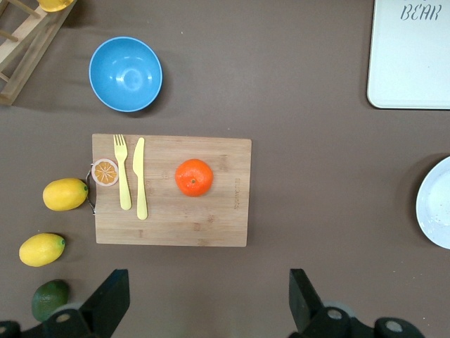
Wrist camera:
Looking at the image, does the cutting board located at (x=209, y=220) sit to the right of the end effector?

No

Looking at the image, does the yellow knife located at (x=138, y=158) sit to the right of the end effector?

No

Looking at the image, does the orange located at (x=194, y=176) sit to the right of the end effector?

No

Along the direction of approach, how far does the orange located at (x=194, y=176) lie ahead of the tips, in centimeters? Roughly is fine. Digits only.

36

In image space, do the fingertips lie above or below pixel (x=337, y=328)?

Above

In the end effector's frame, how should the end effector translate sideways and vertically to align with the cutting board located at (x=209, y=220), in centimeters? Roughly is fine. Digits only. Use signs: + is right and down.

-3, 8

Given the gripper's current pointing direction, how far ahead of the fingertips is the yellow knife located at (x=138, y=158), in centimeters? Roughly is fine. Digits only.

41

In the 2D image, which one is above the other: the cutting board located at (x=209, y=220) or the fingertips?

The cutting board located at (x=209, y=220)

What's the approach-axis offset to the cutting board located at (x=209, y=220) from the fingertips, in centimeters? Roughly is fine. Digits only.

42

